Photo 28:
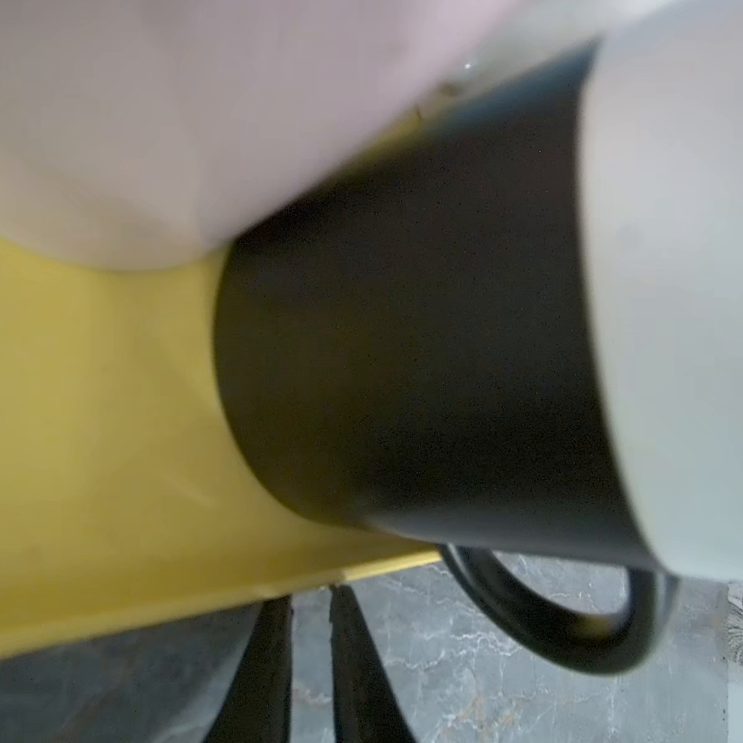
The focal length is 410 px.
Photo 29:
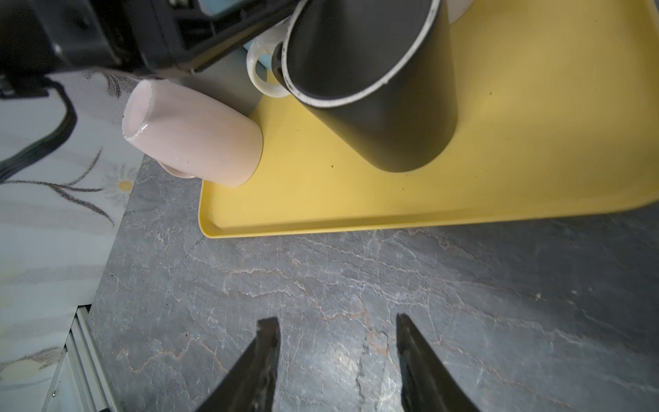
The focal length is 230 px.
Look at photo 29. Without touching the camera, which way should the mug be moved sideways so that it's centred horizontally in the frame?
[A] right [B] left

A

